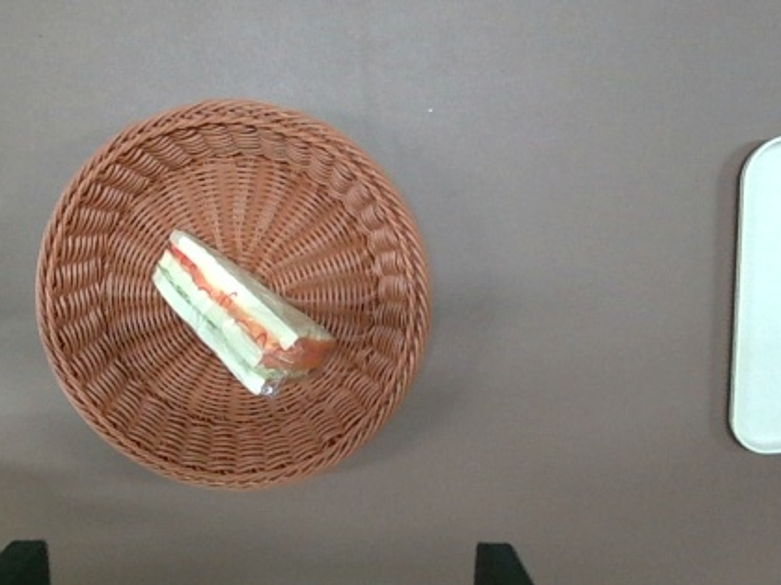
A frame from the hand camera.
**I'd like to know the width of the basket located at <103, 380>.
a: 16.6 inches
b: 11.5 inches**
b: 11.5 inches

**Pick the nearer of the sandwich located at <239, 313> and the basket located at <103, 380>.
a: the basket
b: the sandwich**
b: the sandwich

